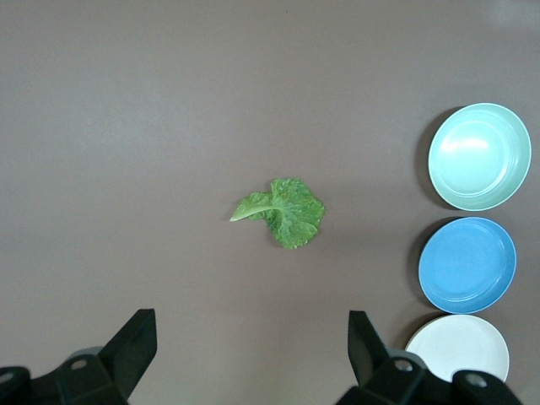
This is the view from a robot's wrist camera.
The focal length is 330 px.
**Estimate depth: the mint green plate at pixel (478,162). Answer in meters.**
Approx. 0.620 m.

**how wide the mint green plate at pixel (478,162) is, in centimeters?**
Approx. 19.5 cm.

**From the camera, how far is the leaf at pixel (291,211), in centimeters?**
Approx. 60.2 cm.

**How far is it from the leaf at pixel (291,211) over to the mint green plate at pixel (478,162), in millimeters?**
Approx. 372 mm.

